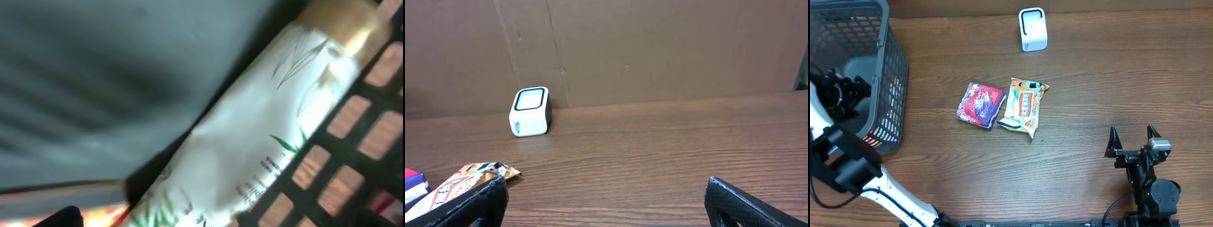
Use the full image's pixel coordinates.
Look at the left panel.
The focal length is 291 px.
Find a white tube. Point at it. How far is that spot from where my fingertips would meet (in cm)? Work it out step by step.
Where the fingertips would meet: at (209, 222), depth ≈ 9.5 cm
White tube: at (255, 145), depth ≈ 15.9 cm
Ahead = object depth - fingertip depth = 15.9 - 9.5 = 6.4 cm
Right of the fingertips ≈ 2.5 cm
Down from the fingertips ≈ -1.9 cm
Straight-line distance = sqrt(ahead^2 + right^2 + down^2) = sqrt(6.4^2 + 2.5^2 + (-1.9)^2) = 7.1 cm
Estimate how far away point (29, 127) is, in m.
0.160
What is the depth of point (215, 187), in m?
0.165
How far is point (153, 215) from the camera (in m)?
0.169
